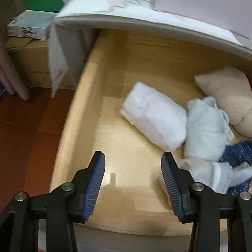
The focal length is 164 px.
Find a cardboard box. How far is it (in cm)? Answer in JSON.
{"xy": [28, 60], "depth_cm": 46.6}
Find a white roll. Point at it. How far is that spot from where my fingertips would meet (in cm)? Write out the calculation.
Where the fingertips would meet: pixel (131, 153), depth ≈ 13.1 cm
White roll: pixel (153, 119), depth ≈ 19.8 cm
Forward = object depth - fingertip depth = 19.8 - 13.1 = 6.7 cm
Right of the fingertips ≈ 2.7 cm
Down from the fingertips ≈ -2.4 cm
Straight-line distance = √(forward² + right² + down²) = √(6.7² + 2.7² + (-2.4)²) = 7.6 cm
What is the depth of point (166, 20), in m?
0.135
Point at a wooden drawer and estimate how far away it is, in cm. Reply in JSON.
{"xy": [81, 101], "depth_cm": 16.6}
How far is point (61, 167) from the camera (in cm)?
13.2
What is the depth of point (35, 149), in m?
0.502
